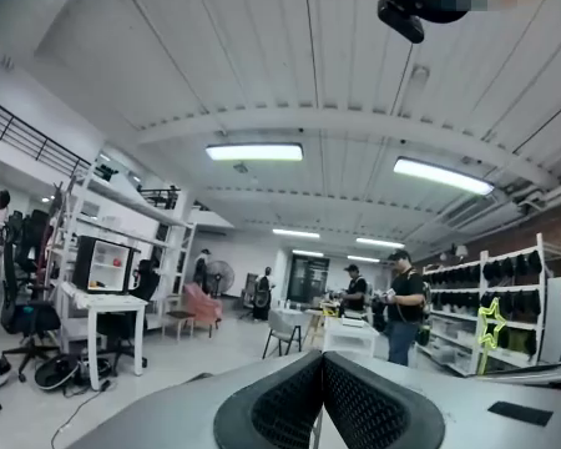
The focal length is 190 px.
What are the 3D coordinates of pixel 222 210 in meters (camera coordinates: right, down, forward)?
(-1.417, -0.366, 4.692)

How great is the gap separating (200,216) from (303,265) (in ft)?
10.569

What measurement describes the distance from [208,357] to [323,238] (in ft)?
11.832

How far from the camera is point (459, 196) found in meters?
2.102

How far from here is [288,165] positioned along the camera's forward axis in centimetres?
272.6

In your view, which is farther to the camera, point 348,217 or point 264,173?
point 348,217

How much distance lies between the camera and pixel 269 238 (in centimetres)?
499.0

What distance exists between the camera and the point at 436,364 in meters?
1.880

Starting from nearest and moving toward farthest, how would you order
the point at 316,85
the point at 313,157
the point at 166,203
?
the point at 316,85, the point at 313,157, the point at 166,203

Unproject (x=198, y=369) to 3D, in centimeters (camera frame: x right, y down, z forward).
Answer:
(-96.1, 150.8, 164.0)

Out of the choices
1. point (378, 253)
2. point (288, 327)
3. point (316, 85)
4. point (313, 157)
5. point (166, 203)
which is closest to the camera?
point (316, 85)

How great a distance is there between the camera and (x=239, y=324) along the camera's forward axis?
3704 mm

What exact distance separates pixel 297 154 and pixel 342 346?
2.056 metres

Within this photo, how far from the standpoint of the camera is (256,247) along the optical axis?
4983 mm

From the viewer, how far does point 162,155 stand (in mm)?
2935

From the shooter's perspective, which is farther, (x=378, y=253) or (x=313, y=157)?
(x=378, y=253)

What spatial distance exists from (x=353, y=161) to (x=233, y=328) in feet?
11.776

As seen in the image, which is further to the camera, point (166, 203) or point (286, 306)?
point (166, 203)

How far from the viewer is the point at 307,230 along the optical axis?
475.4 centimetres

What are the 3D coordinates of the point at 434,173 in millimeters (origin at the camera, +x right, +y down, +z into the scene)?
(1479, -571, 1495)

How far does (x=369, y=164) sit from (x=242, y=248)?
12.445 ft

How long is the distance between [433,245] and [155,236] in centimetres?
734.8

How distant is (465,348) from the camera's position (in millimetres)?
1467
